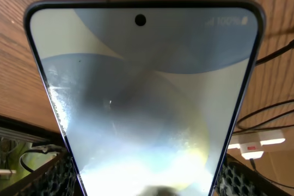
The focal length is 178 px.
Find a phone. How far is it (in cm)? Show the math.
Pixel: (144, 98)
Opposite edges: (49, 98), (243, 97)
Size in pixels = √((243 - 49)² + (98 - 97)²) = 194 px
Real size ≈ 7.9 cm
Distance = focal length × real size / size in pixels = 178 × 7.9 / 194 = 7.2 cm
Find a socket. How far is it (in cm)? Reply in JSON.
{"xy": [252, 147], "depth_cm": 43.0}
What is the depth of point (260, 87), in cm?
24.2
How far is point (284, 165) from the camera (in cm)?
73.7
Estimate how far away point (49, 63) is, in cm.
6.6
